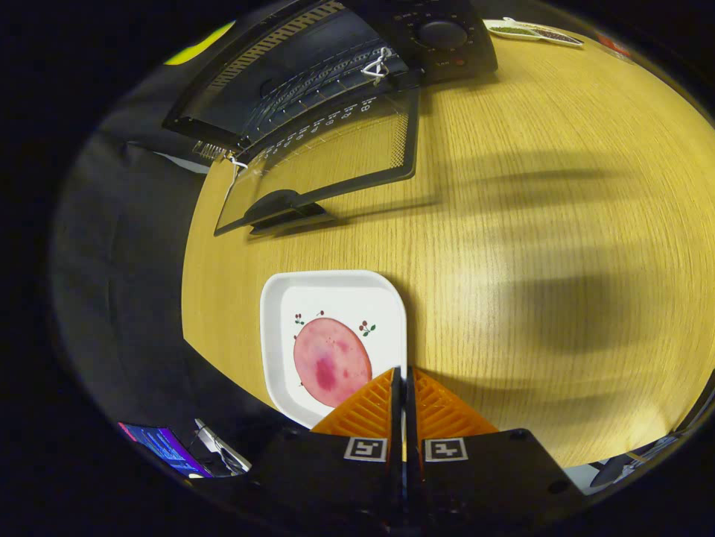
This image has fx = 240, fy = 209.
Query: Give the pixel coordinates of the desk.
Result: (558, 246)
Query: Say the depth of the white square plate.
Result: 21.4 centimetres
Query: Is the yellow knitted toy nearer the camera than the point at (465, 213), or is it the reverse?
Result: This photo doesn't show any yellow knitted toy.
